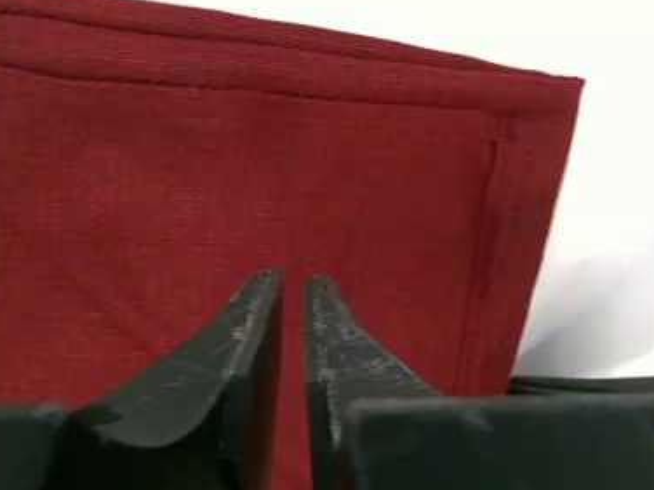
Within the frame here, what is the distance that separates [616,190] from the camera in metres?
0.29

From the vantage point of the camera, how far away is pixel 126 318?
0.754 feet

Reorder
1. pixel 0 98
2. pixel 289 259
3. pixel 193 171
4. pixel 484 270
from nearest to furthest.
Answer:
pixel 0 98, pixel 193 171, pixel 289 259, pixel 484 270

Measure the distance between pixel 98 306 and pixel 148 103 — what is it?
2.73 inches

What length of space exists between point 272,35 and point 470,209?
0.10 meters

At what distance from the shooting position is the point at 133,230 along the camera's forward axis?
22.2cm

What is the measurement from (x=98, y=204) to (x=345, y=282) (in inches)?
3.72

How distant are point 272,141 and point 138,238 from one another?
0.06m

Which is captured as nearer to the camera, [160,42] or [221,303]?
[160,42]

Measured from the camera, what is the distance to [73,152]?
0.21 metres

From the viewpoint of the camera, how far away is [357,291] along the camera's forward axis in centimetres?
26.1

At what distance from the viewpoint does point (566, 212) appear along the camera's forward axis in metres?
0.29

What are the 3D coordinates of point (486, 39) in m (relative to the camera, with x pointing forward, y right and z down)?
(0.249, 0.059, -0.076)

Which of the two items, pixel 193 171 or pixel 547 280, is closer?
pixel 193 171

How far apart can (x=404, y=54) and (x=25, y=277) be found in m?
0.15

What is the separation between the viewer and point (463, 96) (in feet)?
0.81

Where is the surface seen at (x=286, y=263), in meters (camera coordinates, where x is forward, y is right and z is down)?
(0.247, -0.015, 0.006)

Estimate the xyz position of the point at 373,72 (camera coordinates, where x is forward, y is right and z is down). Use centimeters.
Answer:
(23.3, 1.6, -6.0)

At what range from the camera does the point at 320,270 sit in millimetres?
252

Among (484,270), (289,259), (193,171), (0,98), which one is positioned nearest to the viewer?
(0,98)

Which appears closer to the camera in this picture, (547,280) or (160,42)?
(160,42)

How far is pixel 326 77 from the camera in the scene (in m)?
0.23
